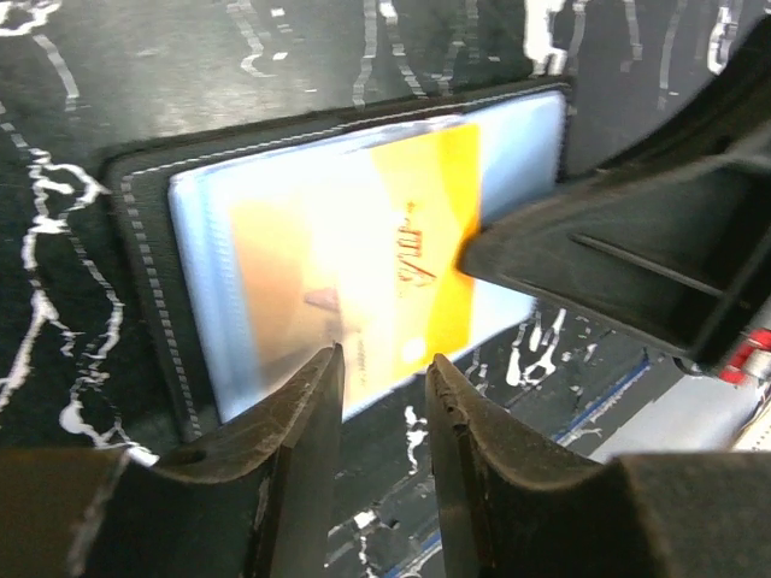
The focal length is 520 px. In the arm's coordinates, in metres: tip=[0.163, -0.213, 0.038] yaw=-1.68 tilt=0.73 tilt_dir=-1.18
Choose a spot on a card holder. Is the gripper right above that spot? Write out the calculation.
Card holder: at (141, 171)
Where the gripper would land: (346, 328)
Gap right in the image ≈ -0.045 m
Gap up in the image ≈ 0.056 m
Image right, in the arm's axes = (cos(yaw), sin(yaw)) = (cos(-1.68), sin(-1.68)) = (-0.109, -0.994)
Image up, in the arm's axes = (-sin(yaw), cos(yaw)) = (0.994, -0.109)
Move = gap right * image right + gap up * image up = -0.045 * (-0.109, -0.994) + 0.056 * (0.994, -0.109) = (0.061, 0.039) m
Target = tip + move = (0.163, -0.213) + (0.061, 0.039) = (0.224, -0.174) m
Length of the move = sqrt(0.061^2 + 0.039^2) = 0.072 m
Lined up (within 0.02 m)? 0.072 >= 0.02, so no
